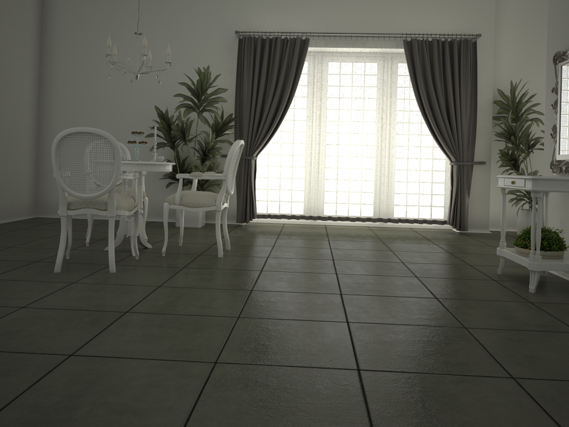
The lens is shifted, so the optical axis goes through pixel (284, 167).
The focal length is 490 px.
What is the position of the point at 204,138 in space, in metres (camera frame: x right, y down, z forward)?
(-1.05, -0.38, 6.39)

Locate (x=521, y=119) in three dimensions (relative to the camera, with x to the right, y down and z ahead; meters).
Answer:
(3.13, -0.63, 6.48)

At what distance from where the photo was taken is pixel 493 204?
7.00 metres

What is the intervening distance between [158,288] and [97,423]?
67.1 inches

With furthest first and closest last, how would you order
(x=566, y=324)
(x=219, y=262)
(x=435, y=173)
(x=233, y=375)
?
(x=435, y=173), (x=219, y=262), (x=566, y=324), (x=233, y=375)

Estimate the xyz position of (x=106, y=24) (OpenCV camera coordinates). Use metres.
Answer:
(-2.54, -2.04, 7.02)

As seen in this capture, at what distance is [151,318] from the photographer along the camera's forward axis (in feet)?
8.49

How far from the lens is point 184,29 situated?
22.8ft

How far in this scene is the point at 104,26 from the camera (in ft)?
23.0

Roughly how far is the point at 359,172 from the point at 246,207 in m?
1.63

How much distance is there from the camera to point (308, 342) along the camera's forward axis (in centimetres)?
229

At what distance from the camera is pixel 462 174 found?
6.46 metres

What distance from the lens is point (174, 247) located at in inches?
190

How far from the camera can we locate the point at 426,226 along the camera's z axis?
23.0 ft

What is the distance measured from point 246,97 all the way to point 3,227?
339 cm

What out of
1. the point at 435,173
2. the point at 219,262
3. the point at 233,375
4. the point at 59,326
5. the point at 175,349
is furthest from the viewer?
the point at 435,173

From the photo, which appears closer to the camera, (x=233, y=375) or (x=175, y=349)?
(x=233, y=375)

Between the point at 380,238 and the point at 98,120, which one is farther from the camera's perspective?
the point at 98,120

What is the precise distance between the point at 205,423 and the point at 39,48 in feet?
22.5

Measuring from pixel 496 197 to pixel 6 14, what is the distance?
704 centimetres

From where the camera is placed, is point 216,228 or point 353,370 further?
point 216,228

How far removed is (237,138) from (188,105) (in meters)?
0.87

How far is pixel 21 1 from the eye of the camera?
260 inches
